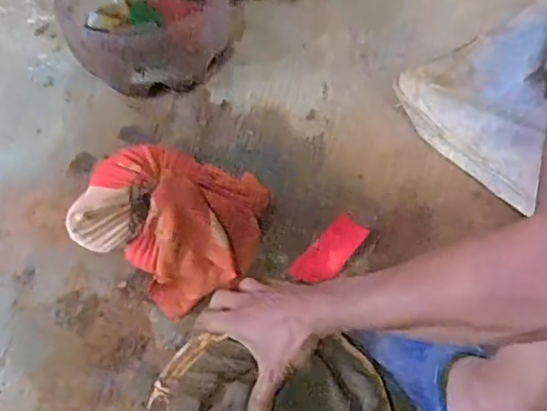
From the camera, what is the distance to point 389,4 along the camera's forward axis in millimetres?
892

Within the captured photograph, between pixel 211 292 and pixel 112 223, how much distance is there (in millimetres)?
140

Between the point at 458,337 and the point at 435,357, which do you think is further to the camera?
the point at 435,357

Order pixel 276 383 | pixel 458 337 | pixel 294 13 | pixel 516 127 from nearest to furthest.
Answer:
pixel 458 337
pixel 276 383
pixel 516 127
pixel 294 13

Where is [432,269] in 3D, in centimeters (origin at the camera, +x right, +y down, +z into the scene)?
(12.0, 4.8, 40.2)

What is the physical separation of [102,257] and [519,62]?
0.654m

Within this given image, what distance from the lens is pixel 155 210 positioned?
0.588 m

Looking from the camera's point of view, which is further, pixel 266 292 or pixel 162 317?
pixel 162 317

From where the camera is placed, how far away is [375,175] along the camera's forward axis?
722mm

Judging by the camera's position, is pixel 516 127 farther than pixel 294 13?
No

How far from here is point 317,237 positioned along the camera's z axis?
26.93 inches

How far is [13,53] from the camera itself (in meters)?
0.888

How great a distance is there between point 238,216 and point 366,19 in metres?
0.431

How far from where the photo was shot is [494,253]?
36.9cm

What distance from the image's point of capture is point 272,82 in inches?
32.39

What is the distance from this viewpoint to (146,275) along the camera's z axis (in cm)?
64.4

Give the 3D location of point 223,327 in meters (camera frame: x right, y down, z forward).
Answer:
(-0.051, 0.124, 0.550)

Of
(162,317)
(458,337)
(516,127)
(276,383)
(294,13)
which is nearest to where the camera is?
(458,337)

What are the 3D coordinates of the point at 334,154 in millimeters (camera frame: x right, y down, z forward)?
(85, -71, 749)

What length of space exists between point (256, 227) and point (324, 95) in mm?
262

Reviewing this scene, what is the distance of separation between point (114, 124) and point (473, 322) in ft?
1.931

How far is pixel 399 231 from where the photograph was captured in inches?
26.78

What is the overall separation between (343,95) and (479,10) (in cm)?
29.8
